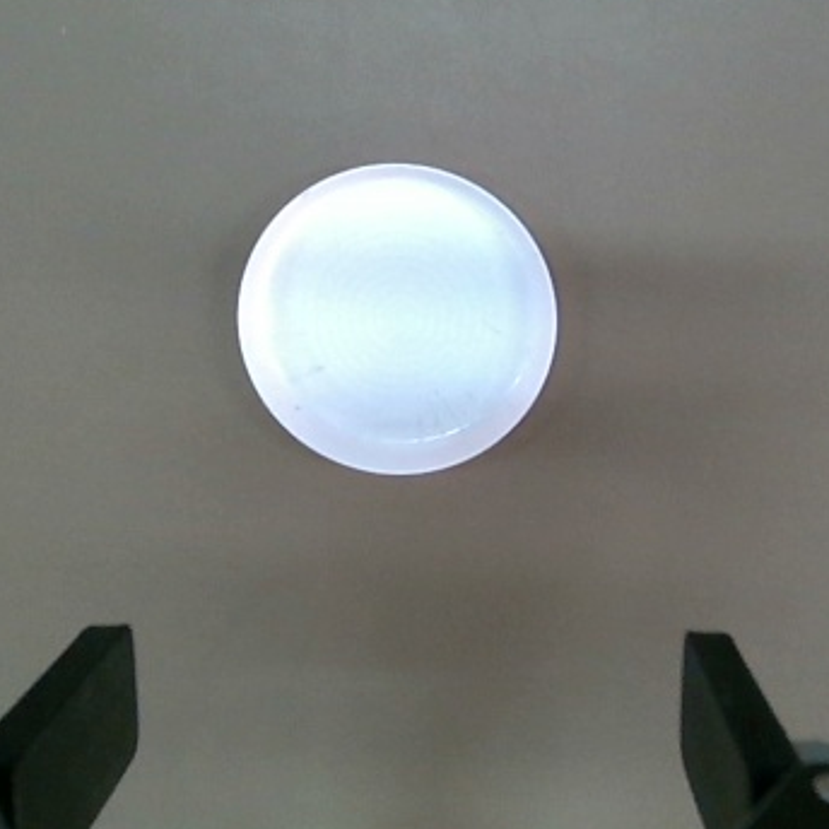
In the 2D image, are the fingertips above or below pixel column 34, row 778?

above

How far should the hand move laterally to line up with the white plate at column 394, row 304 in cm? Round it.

left by 4

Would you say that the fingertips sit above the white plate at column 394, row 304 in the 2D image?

no

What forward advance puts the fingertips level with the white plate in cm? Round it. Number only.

40

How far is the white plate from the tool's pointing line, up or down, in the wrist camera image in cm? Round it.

up by 2

